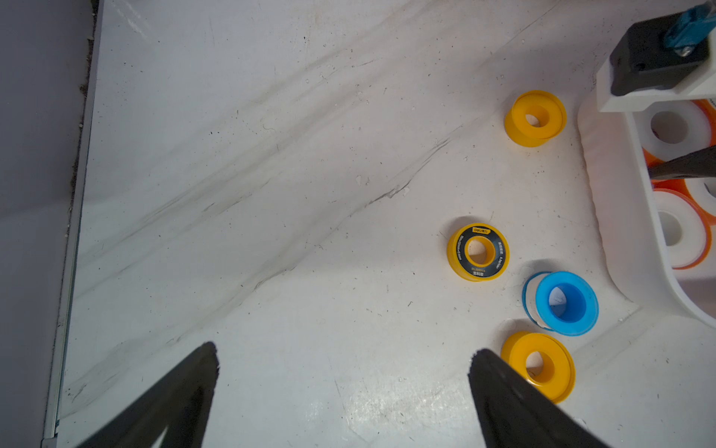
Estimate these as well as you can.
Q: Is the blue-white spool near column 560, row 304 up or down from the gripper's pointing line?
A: down
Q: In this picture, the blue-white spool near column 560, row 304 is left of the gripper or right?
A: right
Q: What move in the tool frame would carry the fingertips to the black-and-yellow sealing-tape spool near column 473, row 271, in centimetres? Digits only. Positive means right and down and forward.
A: [11.9, 6.4, 13.6]
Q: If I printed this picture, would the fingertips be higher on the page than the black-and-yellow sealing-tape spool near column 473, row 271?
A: no
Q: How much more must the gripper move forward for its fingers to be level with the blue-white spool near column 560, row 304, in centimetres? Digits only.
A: 12.5
